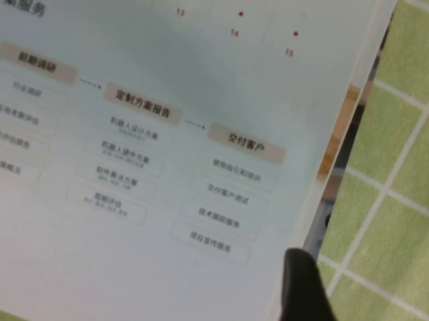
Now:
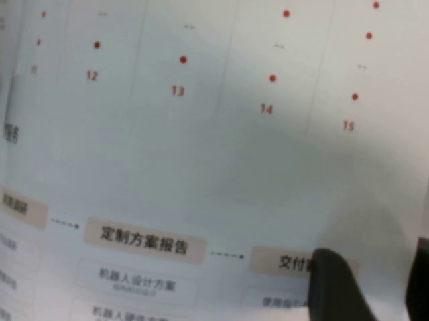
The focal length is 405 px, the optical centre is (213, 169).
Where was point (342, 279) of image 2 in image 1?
on the gripper
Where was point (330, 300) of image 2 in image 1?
on the gripper
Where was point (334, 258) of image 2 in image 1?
on the gripper
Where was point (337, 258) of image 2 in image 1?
on the gripper
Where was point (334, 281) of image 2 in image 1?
on the gripper
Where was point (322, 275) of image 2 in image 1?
on the gripper
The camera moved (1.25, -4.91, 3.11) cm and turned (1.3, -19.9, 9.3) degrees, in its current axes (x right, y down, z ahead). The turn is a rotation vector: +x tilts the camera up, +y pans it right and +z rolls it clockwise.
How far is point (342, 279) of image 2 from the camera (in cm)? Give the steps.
Same point in image 1: it moves with the camera, so can't triangulate
Depth: about 9.6 cm
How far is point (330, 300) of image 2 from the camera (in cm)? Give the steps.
Same point in image 1: it moves with the camera, so can't triangulate
Depth: about 8.7 cm
